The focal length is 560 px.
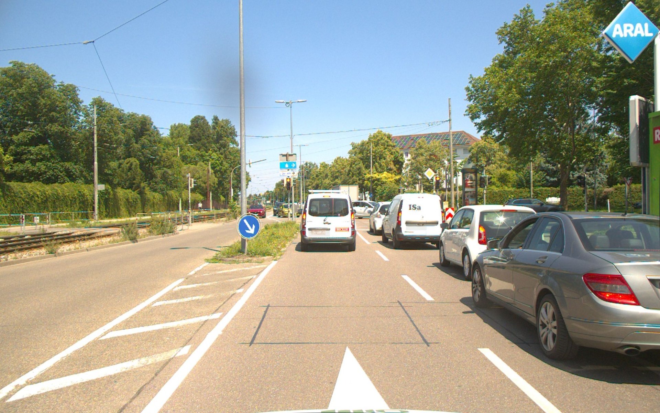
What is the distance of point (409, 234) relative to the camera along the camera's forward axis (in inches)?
713

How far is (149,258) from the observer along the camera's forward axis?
16.0 m

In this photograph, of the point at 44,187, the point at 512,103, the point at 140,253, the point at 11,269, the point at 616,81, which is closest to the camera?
the point at 11,269

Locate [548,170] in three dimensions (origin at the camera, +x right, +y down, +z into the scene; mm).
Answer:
(27512, -4072, 71701)

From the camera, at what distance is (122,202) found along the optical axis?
203 ft

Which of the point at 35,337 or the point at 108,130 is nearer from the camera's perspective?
the point at 35,337

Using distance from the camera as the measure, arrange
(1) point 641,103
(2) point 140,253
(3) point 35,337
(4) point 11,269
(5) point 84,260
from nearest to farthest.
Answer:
(3) point 35,337 → (4) point 11,269 → (5) point 84,260 → (2) point 140,253 → (1) point 641,103

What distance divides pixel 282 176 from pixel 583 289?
120ft

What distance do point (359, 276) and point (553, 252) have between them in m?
6.01

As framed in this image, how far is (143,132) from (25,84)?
28209mm

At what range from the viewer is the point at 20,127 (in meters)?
54.0

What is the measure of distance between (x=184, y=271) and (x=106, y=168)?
156ft

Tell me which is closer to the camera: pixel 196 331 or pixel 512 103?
pixel 196 331

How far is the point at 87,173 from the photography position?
5544cm

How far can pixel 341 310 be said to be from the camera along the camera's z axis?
794 cm

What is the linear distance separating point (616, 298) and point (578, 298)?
369 mm

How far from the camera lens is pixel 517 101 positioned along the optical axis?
165 feet

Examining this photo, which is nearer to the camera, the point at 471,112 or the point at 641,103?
the point at 641,103

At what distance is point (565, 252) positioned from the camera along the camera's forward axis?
5613 mm

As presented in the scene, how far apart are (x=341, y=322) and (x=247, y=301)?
2.01m

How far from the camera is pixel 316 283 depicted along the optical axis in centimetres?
1040

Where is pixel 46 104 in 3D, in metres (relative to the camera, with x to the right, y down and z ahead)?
(-26.76, -8.69, 51.47)

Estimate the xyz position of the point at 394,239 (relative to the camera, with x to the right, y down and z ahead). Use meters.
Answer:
(2.01, 1.15, 18.78)
